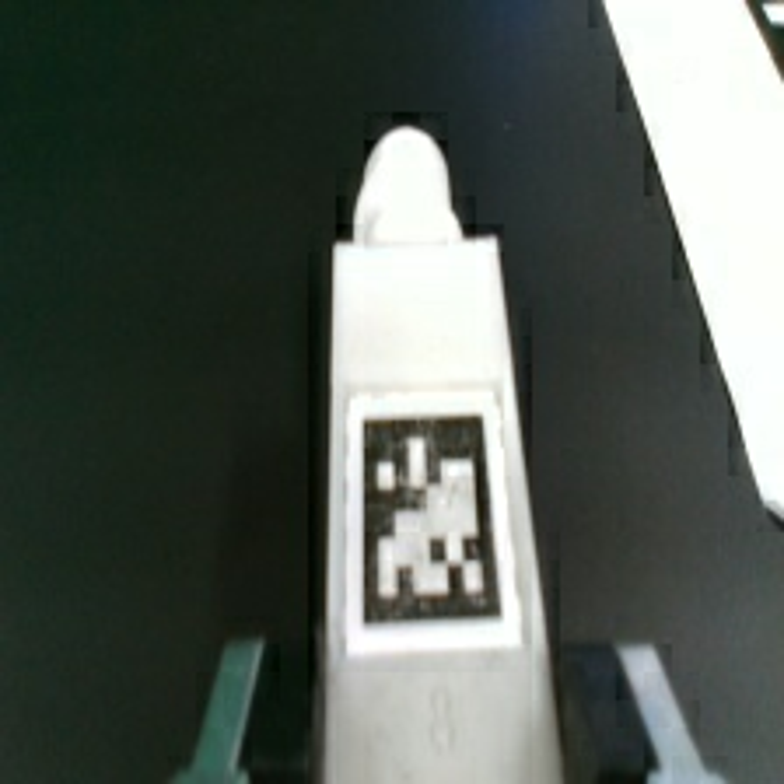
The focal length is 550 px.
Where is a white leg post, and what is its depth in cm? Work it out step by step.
Position in the image: (425, 386)
Endpoints: (330, 456), (523, 456)
Size in pixels = 523 - 330 = 193 px
Real size ≈ 2.6 cm
Distance from the camera = focal length × real size / size in pixels = 550 × 2.6 / 193 = 7.4 cm
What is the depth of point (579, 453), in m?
0.13
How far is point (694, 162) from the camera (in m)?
0.16
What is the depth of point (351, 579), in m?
0.07
